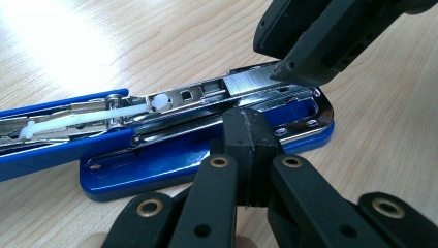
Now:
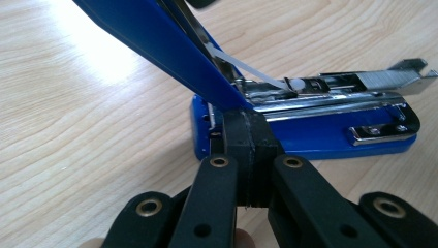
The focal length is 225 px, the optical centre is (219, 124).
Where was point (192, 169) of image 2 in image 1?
[81, 207]
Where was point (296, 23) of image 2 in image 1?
[219, 12]
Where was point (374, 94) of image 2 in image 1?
[277, 89]
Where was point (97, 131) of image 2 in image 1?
out of view
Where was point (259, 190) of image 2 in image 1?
on the gripper
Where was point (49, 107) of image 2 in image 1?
out of view
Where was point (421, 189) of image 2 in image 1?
[340, 185]
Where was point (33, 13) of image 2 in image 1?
out of view
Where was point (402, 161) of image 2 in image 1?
[322, 156]
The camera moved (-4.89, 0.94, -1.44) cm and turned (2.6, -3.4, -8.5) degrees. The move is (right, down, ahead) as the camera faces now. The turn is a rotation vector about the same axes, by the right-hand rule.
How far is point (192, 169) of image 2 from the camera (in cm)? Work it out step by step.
Same point in image 1: (81, 207)
Lens distortion: small
Without the rotation = (81, 207) rotated by (-2.6, 3.4, 8.5) degrees = (86, 195)
Disparity in x = 86 - 192 = -106 px
Pixels from centre = 86 - 219 = -133 px
Depth = (focal length * move right - pixels from centre * move ahead) / disparity = (225 * (-4.89) - (-133) * (-1.44)) / (-106) = (-1100.25 - 191.52) / (-106) = -1291.77 / (-106) = 12.2 cm
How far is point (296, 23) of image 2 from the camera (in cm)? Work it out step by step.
Same point in image 1: (219, 12)
Lens distortion: small
Without the rotation = (219, 12) rotated by (-2.6, 3.4, 8.5) degrees = (248, 26)
Disparity in x = 248 - 296 = -48 px
Pixels from centre = 248 - 219 = 29 px
Depth = (focal length * move right - pixels from centre * move ahead) / disparity = (225 * (-4.89) - 29 * (-1.44)) / (-48) = (-1100.25 - (-41.76)) / (-48) = -1058.49 / (-48) = 22.1 cm
